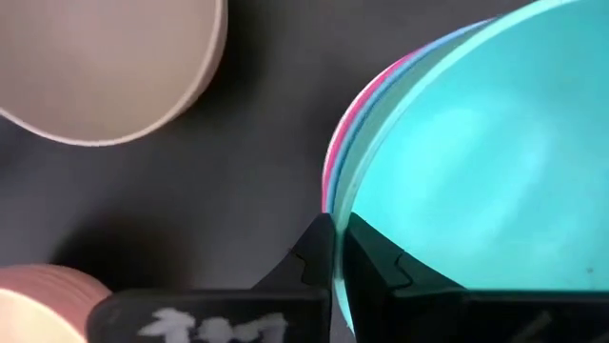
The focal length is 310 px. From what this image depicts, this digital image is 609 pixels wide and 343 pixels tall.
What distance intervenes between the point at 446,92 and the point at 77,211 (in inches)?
11.31

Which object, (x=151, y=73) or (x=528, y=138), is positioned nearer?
(x=528, y=138)

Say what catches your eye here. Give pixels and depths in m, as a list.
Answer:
- light blue bowl [476, 162]: 0.149 m

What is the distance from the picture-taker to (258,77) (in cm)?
22.1

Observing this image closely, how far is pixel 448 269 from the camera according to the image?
15.1 cm

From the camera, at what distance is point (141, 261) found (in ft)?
0.853

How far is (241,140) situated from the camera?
0.232 m

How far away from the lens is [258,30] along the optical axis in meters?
0.214

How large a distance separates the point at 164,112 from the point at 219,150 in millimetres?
57

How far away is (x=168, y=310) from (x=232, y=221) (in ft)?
0.713

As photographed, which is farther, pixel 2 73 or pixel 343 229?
pixel 2 73

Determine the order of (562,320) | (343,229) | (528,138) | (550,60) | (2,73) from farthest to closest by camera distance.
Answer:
(2,73) → (528,138) → (550,60) → (343,229) → (562,320)

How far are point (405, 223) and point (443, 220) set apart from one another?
21 mm

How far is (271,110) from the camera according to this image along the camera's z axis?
226 millimetres

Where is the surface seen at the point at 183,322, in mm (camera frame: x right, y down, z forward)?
(-14, 17, 35)

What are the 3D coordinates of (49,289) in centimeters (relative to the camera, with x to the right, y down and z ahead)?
(-16.9, 7.7, 20.1)

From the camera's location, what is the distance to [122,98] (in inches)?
7.92

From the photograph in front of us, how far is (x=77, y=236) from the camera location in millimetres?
259
